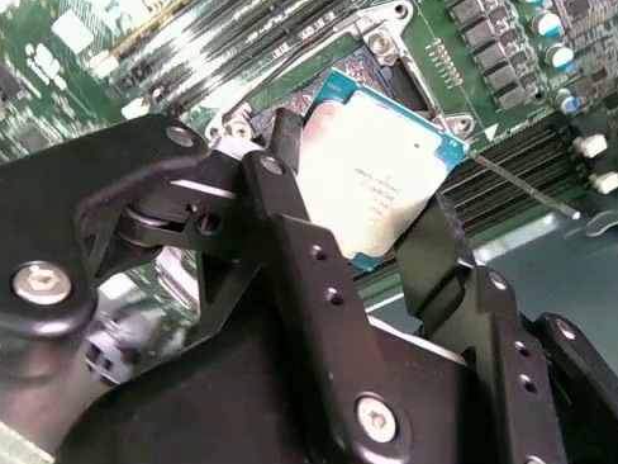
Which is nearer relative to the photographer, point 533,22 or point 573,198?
point 533,22

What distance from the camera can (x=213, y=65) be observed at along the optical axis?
0.678 feet

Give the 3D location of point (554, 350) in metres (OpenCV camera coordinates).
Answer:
(0.056, 0.027, 0.113)

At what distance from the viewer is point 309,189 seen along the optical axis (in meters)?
0.15

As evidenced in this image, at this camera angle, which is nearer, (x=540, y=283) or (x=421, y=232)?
(x=421, y=232)

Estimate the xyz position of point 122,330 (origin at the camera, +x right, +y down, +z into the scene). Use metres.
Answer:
(-0.119, 0.063, 0.325)

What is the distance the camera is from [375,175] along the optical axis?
0.15 metres

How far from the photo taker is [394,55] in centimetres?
20.0

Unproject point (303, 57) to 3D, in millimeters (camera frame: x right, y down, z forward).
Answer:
(-2, -72, 204)

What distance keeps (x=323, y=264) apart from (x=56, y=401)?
44 mm

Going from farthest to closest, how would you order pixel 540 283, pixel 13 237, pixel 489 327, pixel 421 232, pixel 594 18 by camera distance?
1. pixel 540 283
2. pixel 594 18
3. pixel 421 232
4. pixel 489 327
5. pixel 13 237

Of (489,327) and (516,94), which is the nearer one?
(489,327)

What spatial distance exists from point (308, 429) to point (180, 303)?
233 millimetres

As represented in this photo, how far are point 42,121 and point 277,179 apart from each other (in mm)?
169

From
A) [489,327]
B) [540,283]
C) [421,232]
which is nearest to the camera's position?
[489,327]

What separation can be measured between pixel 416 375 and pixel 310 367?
2.6 cm

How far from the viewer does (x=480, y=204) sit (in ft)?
0.77

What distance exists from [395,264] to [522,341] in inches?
6.26

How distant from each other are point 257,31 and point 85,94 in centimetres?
8.3

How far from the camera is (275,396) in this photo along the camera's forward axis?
7.0 centimetres

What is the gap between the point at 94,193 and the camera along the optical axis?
0.269 ft

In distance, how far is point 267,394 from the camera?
0.228 feet

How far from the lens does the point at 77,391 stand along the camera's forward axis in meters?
0.07
